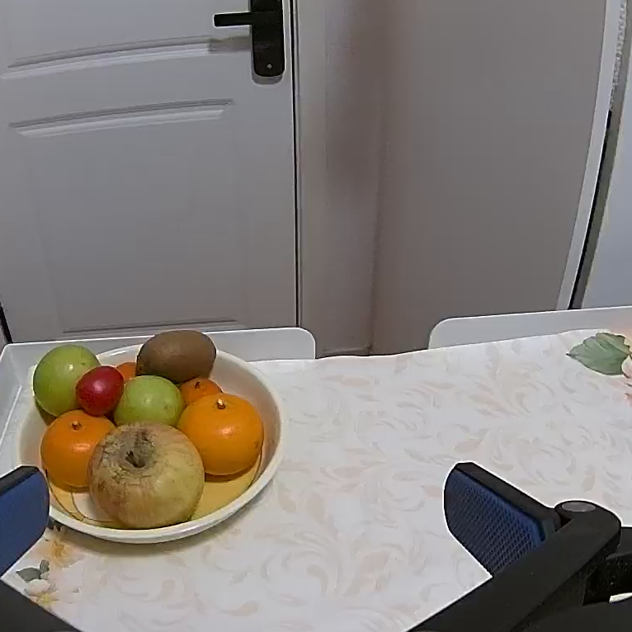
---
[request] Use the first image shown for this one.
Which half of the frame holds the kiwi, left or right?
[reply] Left
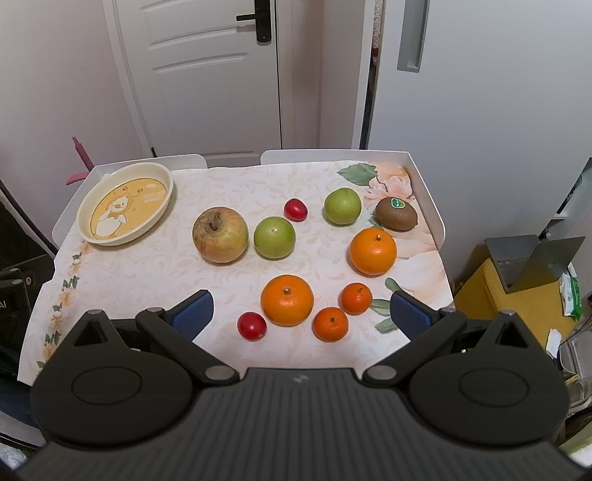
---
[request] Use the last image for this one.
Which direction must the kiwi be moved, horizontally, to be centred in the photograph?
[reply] Left
